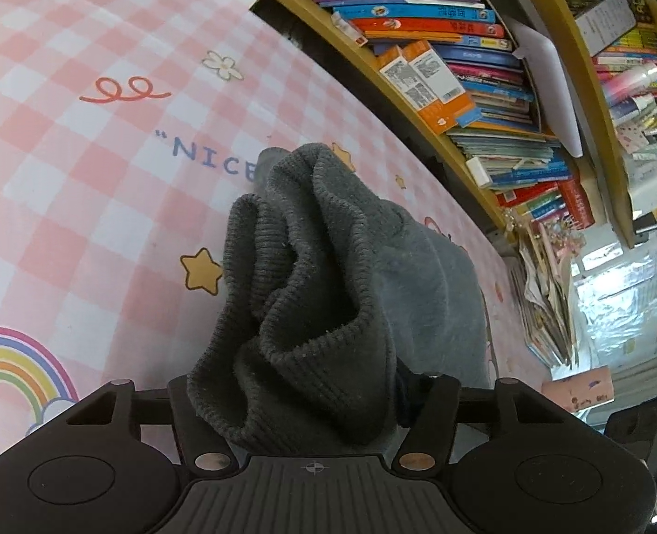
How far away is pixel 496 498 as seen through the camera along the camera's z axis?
4.5cm

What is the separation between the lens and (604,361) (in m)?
2.18

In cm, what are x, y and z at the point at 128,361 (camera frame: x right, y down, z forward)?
(-8.3, 3.9, 12.4)

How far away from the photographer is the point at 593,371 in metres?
0.55

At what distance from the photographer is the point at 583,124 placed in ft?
1.69

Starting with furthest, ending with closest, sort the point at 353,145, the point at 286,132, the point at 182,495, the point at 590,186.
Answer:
the point at 590,186, the point at 353,145, the point at 286,132, the point at 182,495

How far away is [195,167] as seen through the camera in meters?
0.19

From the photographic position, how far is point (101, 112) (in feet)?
0.49

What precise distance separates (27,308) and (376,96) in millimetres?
493

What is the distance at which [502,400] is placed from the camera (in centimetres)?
8.0

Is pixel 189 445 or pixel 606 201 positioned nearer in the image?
pixel 189 445

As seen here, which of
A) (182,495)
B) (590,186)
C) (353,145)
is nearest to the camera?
(182,495)

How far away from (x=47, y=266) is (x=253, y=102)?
0.20 metres

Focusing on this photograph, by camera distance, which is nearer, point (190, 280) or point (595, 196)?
point (190, 280)

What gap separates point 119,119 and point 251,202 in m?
0.13

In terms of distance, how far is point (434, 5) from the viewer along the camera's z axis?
369 mm

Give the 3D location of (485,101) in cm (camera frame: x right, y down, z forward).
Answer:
(26.8, -28.0, 49.8)

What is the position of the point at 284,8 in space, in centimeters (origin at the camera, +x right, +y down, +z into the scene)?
(-5.4, -34.1, 36.2)

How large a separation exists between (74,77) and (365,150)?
295mm

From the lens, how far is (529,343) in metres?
0.60

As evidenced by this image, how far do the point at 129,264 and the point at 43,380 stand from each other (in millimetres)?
66

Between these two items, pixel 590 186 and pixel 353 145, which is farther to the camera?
pixel 590 186

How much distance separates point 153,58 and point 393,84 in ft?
1.11
